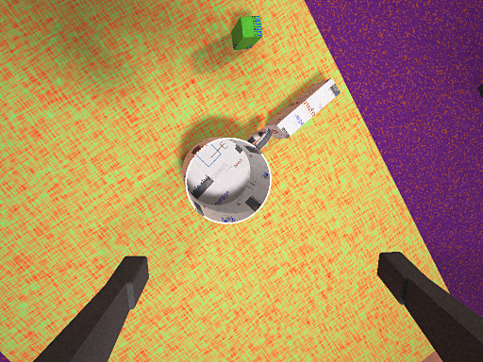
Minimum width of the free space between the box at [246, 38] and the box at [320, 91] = 0.088 m
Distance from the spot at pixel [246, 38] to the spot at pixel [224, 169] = 0.162 m
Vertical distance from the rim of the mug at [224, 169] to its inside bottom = 0.087 m
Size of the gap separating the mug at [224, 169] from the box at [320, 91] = 0.011 m
